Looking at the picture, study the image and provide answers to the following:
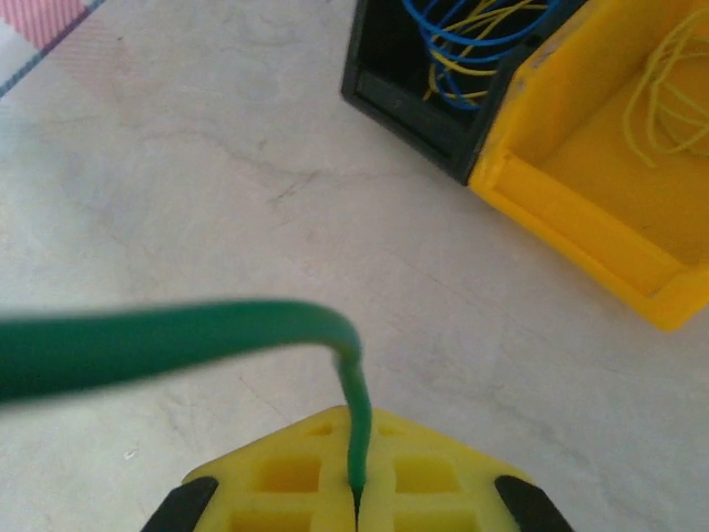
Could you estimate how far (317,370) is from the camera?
0.865ft

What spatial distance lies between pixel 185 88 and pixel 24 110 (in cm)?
24.3

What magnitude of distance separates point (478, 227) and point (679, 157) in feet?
0.367

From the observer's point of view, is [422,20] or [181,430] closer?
[422,20]

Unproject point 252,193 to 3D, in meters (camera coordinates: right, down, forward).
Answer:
(-0.075, -0.057, 0.337)

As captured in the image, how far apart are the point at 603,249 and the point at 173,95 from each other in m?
0.397

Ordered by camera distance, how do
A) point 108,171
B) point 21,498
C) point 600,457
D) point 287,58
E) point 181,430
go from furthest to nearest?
point 108,171
point 287,58
point 21,498
point 181,430
point 600,457

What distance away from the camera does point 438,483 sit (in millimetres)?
73

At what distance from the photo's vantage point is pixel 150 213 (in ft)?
1.207

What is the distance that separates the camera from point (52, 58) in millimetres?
537

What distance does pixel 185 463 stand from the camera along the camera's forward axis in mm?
270

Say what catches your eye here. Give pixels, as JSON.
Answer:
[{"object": "teal-green cable", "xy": [222, 333]}]

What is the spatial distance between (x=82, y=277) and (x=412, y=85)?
31.0 centimetres

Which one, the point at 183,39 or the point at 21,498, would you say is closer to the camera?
the point at 21,498

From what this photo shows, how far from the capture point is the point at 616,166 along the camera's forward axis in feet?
0.804

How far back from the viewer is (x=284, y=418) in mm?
259

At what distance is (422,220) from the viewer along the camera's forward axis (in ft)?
0.913

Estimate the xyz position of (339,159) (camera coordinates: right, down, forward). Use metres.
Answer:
(-0.007, -0.080, 0.320)
